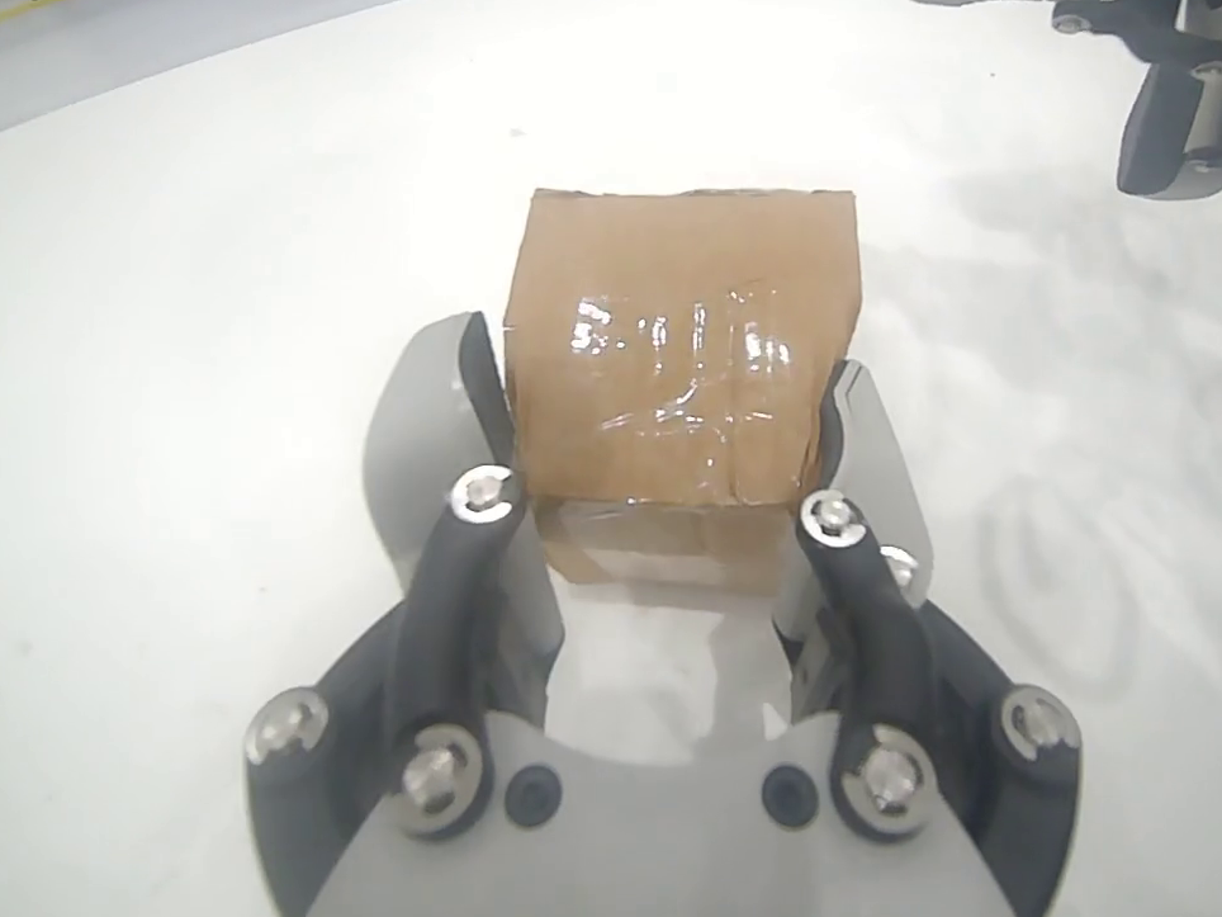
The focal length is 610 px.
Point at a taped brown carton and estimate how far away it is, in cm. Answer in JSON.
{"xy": [683, 268], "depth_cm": 13.8}
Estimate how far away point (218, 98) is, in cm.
34.9
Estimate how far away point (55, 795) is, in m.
0.160
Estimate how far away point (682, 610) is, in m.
0.182
